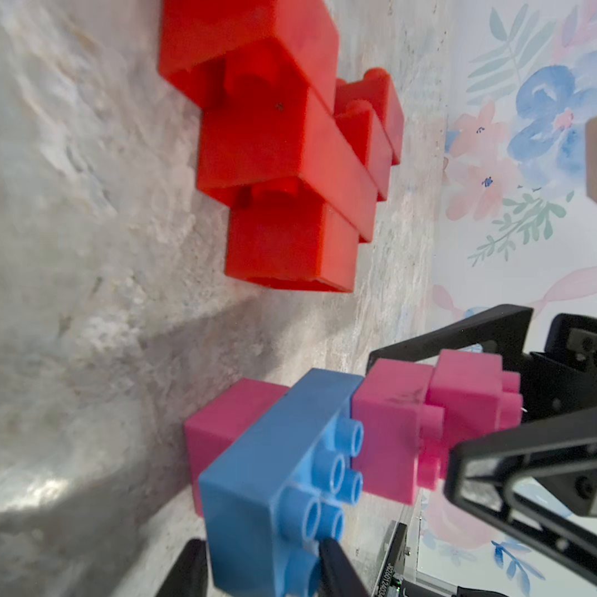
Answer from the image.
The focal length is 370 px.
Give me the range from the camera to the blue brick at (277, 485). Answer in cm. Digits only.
7.7
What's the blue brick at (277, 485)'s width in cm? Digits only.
3.3
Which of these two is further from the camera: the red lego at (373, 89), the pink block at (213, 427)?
red lego
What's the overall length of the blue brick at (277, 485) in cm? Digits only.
6.5
